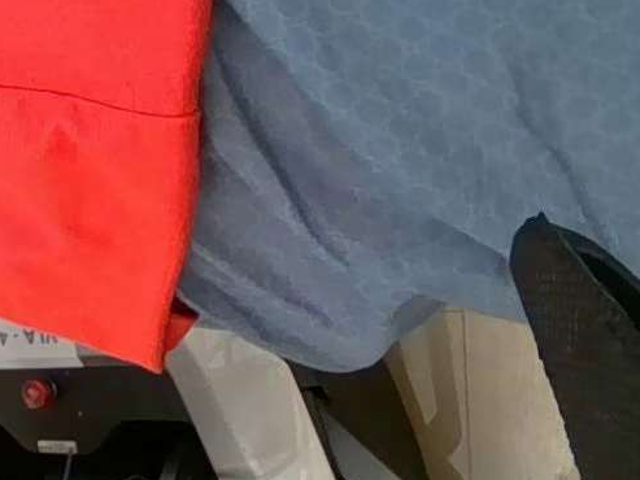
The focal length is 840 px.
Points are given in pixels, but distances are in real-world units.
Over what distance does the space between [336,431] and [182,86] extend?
48.3cm

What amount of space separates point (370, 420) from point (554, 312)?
0.594 m

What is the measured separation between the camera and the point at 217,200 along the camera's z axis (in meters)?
0.242

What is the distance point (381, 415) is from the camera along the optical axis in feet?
2.362

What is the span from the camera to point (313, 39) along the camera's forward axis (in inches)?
8.03

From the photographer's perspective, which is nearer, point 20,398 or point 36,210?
point 36,210

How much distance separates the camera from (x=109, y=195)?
0.234 metres

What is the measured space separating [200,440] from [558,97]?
503 millimetres

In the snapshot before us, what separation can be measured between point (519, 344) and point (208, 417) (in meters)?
0.318

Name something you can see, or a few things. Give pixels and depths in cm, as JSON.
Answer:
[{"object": "hanging sleeve", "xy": [17, 216], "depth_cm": 24.7}]

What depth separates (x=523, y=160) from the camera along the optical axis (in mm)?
208

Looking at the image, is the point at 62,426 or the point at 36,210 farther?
the point at 62,426

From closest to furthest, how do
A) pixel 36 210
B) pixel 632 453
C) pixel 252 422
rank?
pixel 632 453 < pixel 36 210 < pixel 252 422

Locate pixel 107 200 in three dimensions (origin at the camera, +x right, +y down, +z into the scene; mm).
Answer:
(-62, -12, 235)

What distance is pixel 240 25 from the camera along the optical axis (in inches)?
8.41

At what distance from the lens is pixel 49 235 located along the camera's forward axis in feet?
0.822

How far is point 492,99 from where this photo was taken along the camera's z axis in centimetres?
20.3

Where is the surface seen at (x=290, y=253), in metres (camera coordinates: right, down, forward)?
(-0.010, 0.004, 0.247)
